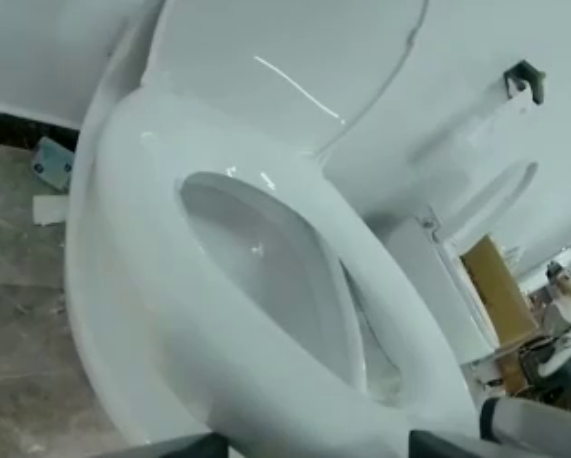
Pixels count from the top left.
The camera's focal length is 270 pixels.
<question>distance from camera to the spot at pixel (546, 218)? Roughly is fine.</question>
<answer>I'd say 1.91 metres.</answer>
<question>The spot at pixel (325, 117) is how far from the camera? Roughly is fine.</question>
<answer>I'd say 0.46 metres.</answer>
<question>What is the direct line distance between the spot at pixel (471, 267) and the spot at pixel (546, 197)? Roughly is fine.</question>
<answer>~1.02 metres</answer>
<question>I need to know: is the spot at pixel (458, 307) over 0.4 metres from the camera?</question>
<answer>yes</answer>
